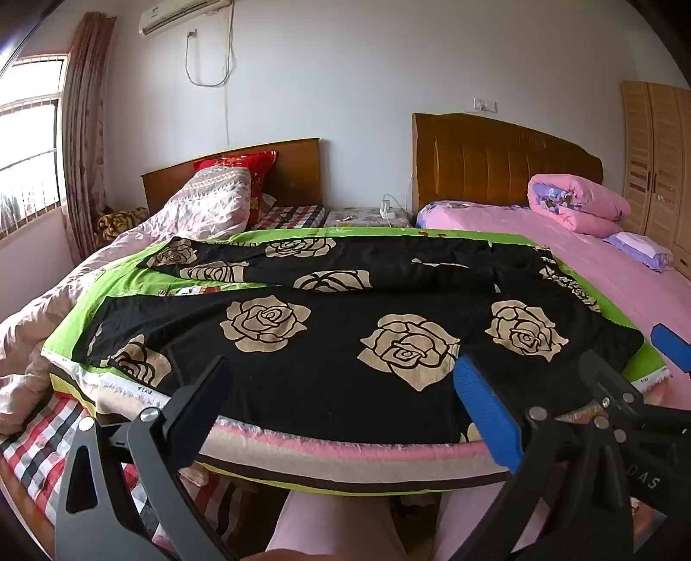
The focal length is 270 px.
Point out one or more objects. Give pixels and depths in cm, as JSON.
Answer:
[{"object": "green sheet", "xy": [130, 276], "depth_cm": 43.1}]

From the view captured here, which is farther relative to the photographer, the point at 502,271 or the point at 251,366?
the point at 502,271

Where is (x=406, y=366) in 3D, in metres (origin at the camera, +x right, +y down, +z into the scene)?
(0.060, 0.080, 0.250)

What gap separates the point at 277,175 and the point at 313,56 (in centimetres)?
86.5

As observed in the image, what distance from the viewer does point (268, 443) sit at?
0.613 ft

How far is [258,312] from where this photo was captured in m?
0.346

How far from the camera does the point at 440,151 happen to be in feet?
4.589

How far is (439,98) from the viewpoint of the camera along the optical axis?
133.8 centimetres

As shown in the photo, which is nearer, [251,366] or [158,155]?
[251,366]

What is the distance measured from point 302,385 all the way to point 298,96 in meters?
1.742

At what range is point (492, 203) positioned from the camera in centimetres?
145.4

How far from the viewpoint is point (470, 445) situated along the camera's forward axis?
170mm

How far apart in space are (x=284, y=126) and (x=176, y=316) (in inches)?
62.07

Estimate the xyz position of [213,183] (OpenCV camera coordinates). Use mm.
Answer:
(-730, -565, 1283)

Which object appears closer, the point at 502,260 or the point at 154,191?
the point at 502,260

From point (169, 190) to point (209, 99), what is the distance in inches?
29.14

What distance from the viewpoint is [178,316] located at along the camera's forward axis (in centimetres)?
32.6

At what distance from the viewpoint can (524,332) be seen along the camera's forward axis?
0.270 m
